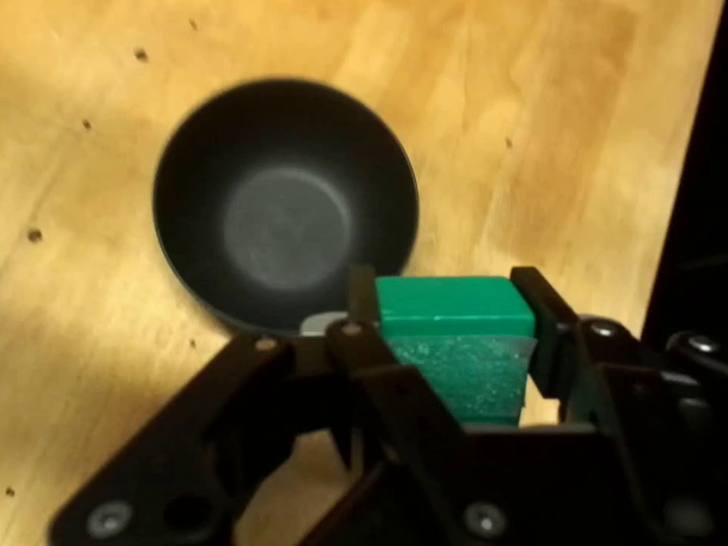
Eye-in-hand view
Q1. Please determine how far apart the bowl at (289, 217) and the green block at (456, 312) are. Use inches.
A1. about 11.4 in

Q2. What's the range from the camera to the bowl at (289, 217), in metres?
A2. about 0.418 m

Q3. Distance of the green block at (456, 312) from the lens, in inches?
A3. about 5.7 in

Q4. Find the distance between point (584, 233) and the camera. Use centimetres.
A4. about 45.7 cm

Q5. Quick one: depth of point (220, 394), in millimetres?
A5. about 100 mm

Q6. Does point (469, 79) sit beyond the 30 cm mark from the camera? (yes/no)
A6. yes

